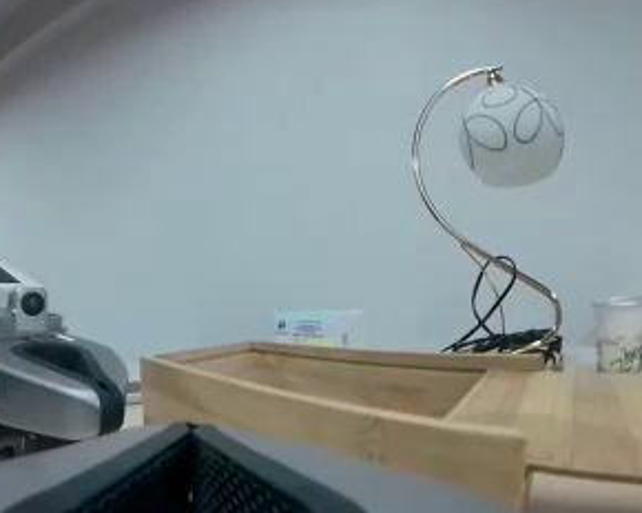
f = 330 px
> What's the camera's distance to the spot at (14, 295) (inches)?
6.5
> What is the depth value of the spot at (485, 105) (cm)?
41.7
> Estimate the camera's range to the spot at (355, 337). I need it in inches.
20.6
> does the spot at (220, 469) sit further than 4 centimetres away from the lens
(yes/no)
yes
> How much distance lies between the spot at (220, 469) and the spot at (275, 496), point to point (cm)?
2.4
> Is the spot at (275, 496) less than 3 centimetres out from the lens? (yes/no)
no
